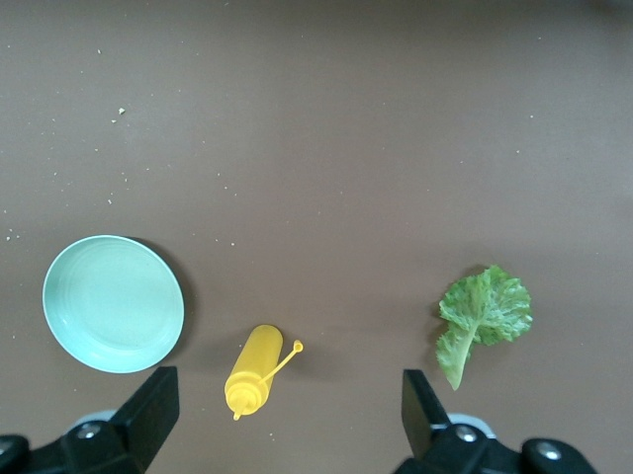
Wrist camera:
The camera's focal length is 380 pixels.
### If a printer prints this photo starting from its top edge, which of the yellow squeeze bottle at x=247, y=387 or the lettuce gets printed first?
the lettuce

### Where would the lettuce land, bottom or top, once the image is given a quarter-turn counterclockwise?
top

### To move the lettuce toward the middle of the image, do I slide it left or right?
left

